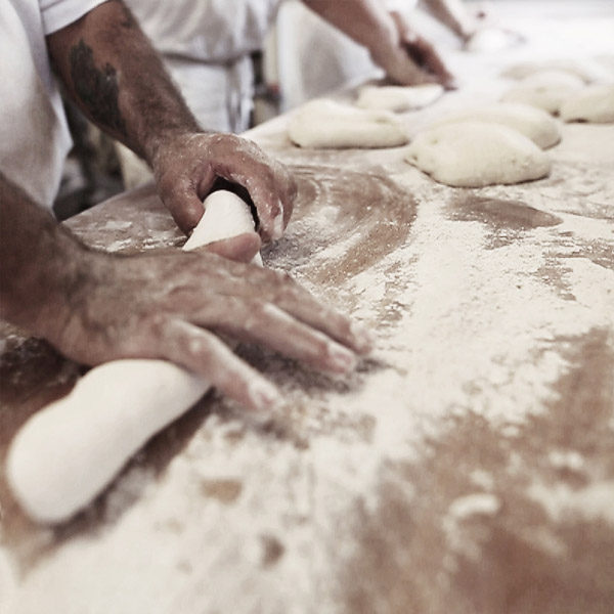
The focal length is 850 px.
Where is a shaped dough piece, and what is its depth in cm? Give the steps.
Position in the image: (107, 412)
Edge pixels: (31, 517), (249, 210)
Apparent size = √((249 - 31)² + (517 - 210)²) = 377 px
Real size ≈ 23.0 cm
Depth = focal length × real size / apparent size = 850 × 23.0 / 377 = 51.9 cm
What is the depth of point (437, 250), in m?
0.774
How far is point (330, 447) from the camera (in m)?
0.546
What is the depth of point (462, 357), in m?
0.615
